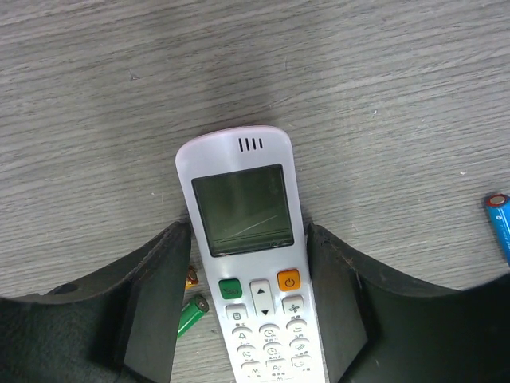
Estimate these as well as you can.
How far must the arm move sideways so the gripper is aligned with the remote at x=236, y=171?

Left by 4 mm.

To grab the blue battery, do I steer left or right?

Right.

Measured only along the gripper's pointing direction, how far away from the fingertips is the blue battery?

6 mm.

